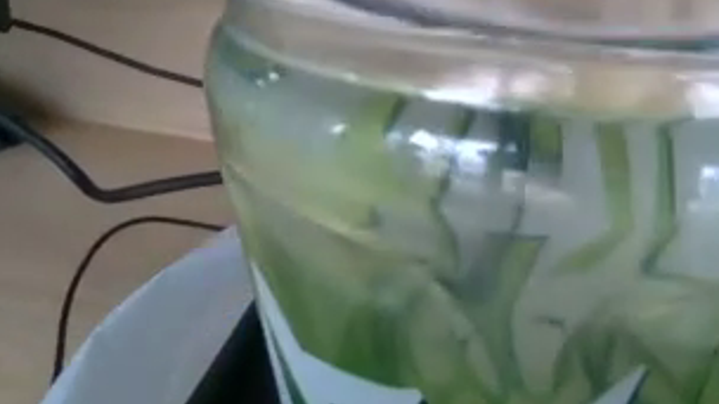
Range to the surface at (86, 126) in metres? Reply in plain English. Along the camera's viewing axis, the surface at (86, 126) is 0.477m out.
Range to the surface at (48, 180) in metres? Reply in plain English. Along the camera's viewing axis, the surface at (48, 180) is 0.422m out.
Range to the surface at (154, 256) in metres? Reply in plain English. Along the camera's viewing axis, the surface at (154, 256) is 0.348m out.
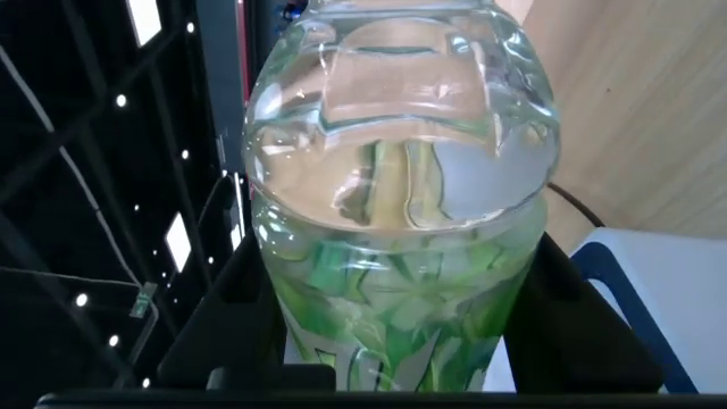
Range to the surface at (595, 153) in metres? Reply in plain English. Along the camera's viewing axis, the surface at (595, 153) is 0.289m out.
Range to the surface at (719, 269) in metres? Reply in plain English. Along the camera's viewing axis, the surface at (719, 269) is 0.142m out.
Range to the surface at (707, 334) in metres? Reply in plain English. Along the camera's viewing axis, the surface at (707, 334) is 0.124m out.
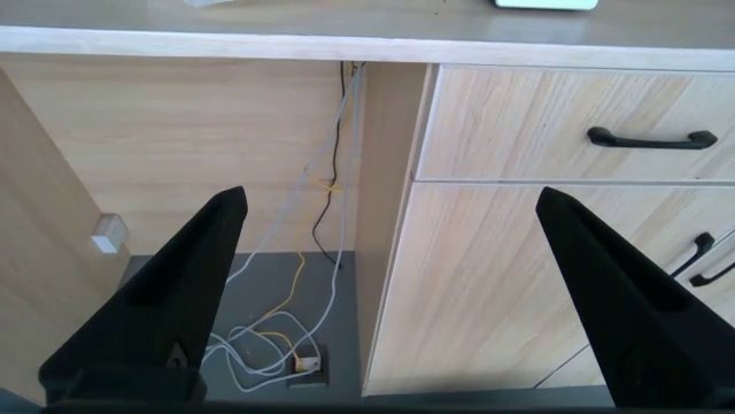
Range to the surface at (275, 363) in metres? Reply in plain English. Along the camera's viewing axis, the surface at (275, 363) is 1.076m out.
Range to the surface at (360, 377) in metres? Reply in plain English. Along the camera's viewing axis, the surface at (360, 377) is 1.074m out.
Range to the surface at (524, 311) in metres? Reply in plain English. Along the camera's viewing axis, the surface at (524, 311) is 0.636m out.
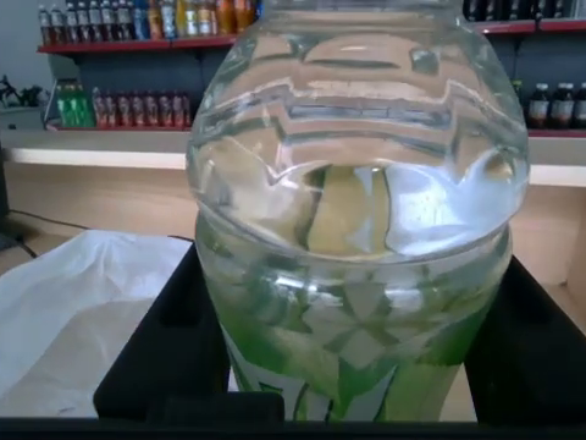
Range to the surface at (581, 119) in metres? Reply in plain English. Along the camera's viewing axis, the surface at (581, 119) is 1.515m out.
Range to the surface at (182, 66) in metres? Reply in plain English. Along the camera's viewing axis, the surface at (182, 66) is 1.922m out.
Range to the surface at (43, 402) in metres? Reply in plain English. Along the camera's viewing axis, the surface at (43, 402) is 0.348m out.
